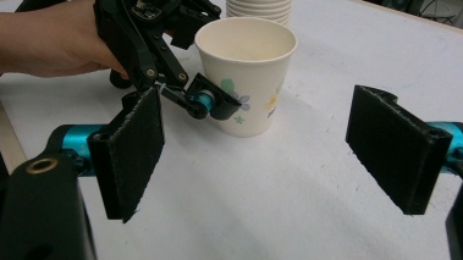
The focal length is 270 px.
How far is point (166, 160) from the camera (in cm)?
21.2
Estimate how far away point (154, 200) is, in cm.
18.7
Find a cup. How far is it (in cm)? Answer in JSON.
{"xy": [248, 72], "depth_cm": 17.9}
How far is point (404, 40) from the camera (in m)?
0.355
